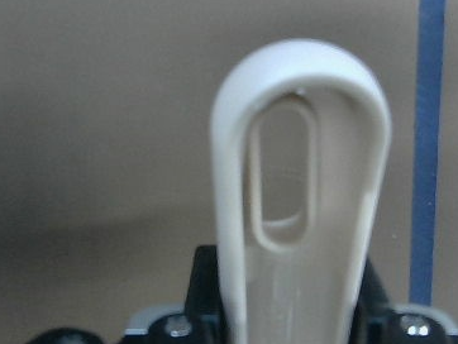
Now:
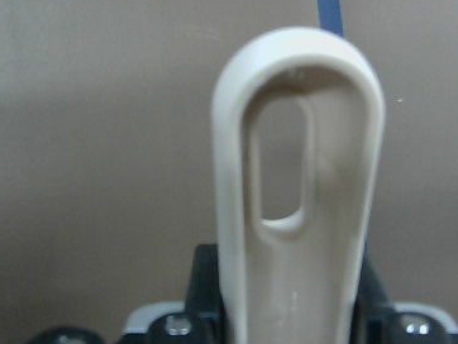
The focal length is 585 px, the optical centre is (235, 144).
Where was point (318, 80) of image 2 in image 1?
moved
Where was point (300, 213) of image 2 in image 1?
moved
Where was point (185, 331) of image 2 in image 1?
on the gripper
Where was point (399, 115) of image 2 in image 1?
out of view
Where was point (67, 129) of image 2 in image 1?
[132, 281]
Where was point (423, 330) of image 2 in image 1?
on the gripper
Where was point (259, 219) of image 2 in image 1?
moved
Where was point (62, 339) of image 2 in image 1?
on the gripper
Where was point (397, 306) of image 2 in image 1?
on the gripper
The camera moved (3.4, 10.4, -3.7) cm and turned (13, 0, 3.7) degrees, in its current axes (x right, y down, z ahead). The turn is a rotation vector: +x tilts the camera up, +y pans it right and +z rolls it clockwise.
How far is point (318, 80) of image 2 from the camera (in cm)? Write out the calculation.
Match in image 1: it moved, so can't triangulate
Depth by eye ≈ 13.2 cm
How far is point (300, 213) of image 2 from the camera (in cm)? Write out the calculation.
Match in image 1: it moved, so can't triangulate
Depth by eye ≈ 14.6 cm
